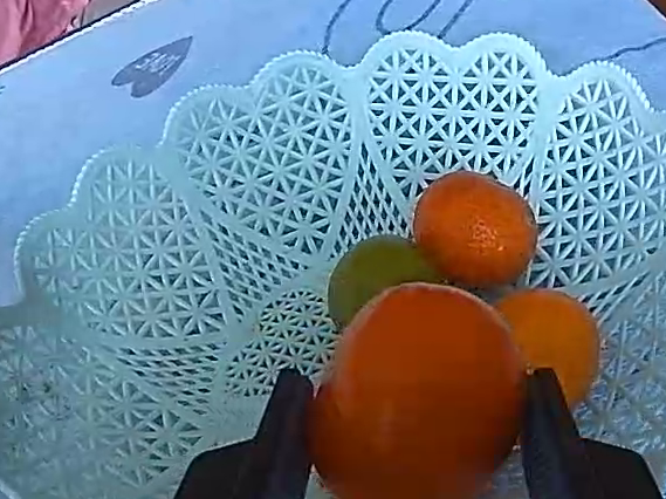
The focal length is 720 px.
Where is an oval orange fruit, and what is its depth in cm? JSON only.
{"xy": [551, 328], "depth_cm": 17.8}
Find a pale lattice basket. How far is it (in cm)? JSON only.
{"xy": [182, 269], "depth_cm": 25.3}
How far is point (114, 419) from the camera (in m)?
0.204
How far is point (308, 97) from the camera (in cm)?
27.4
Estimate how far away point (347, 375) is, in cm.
11.2
